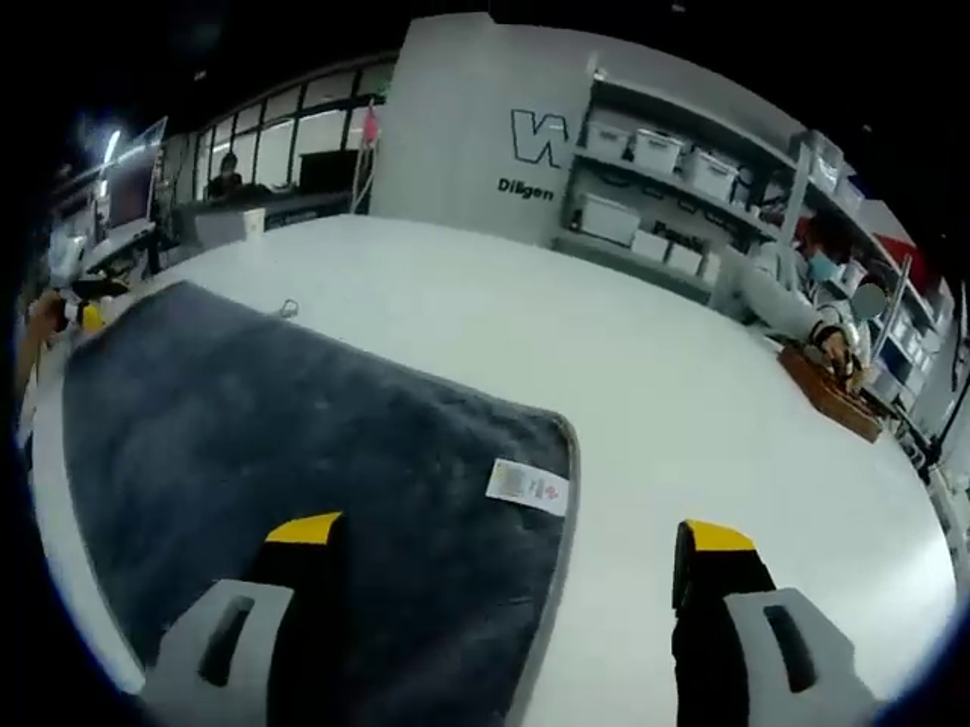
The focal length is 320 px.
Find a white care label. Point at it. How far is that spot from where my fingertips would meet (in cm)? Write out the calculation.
Where the fingertips would meet: at (528, 507), depth ≈ 12.8 cm
White care label: at (528, 485), depth ≈ 19.6 cm
Ahead = object depth - fingertip depth = 19.6 - 12.8 = 6.8 cm
Right of the fingertips ≈ 0.5 cm
Down from the fingertips ≈ 1.4 cm
Distance = √(ahead² + right² + down²) = √(6.8² + 0.5² + 1.4²) = 7.0 cm
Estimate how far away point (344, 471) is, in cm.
17.5
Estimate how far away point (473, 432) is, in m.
0.229
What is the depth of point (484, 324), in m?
0.389
